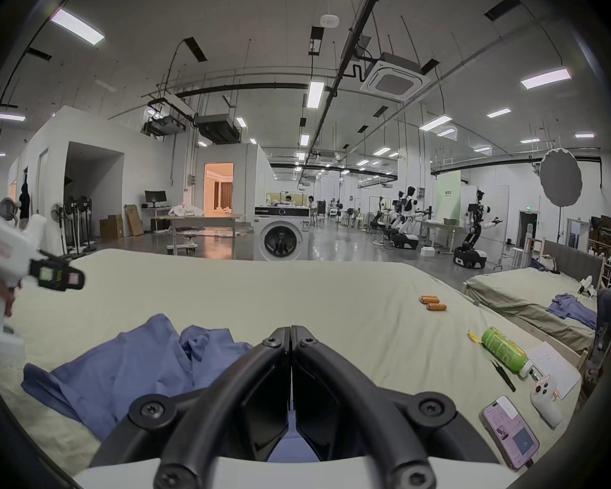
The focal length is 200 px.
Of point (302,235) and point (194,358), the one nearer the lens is point (194,358).
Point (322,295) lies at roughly 0.65 m from the camera.
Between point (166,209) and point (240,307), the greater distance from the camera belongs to point (166,209).
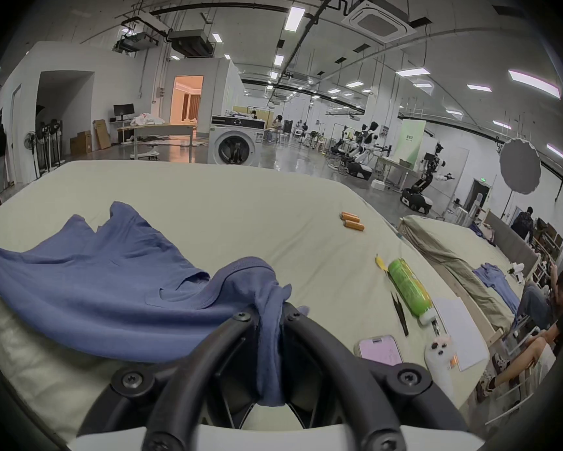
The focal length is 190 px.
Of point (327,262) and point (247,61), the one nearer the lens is point (327,262).
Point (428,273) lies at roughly 0.45 m from the camera.
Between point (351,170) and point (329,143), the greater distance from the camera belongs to point (329,143).
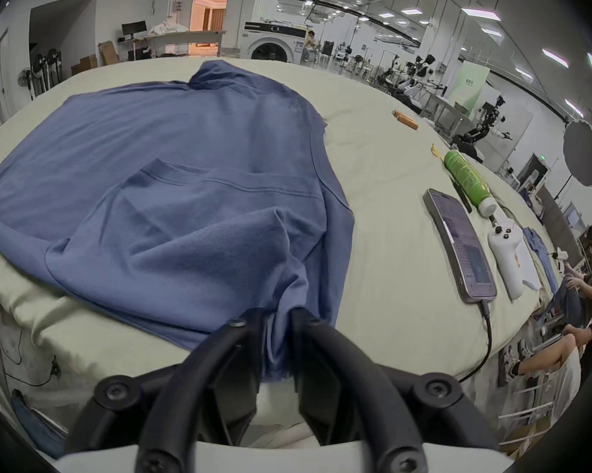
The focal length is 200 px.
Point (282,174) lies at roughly 0.20 m from the camera.
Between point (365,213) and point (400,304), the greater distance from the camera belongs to point (365,213).
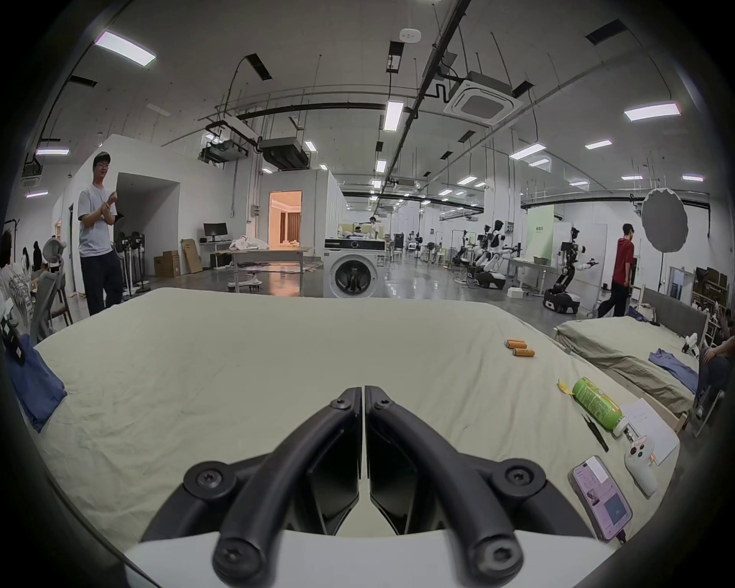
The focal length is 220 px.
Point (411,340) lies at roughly 0.62 m from the camera.
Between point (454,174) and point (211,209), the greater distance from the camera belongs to point (454,174).
